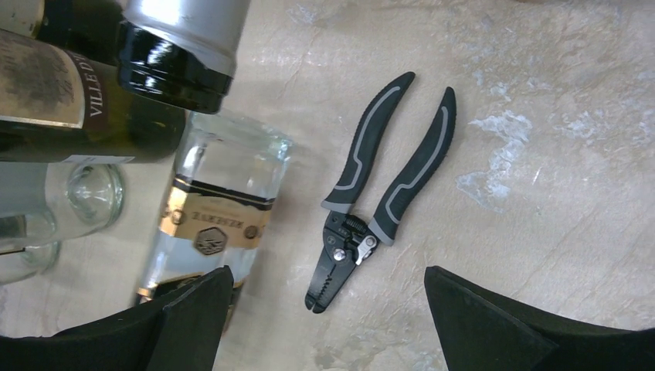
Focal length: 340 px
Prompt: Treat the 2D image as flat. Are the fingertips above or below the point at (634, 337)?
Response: Above

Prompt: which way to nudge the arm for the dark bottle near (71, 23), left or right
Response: Left

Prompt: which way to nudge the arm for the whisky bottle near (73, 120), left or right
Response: Left

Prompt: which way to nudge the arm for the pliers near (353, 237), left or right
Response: Right

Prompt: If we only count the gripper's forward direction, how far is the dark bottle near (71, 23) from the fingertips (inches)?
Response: 7.8 inches

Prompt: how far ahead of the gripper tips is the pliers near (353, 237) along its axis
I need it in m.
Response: 0.063 meters

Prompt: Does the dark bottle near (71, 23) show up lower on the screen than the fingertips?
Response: No

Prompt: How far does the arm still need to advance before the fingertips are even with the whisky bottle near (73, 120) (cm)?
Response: 9.4 centimeters

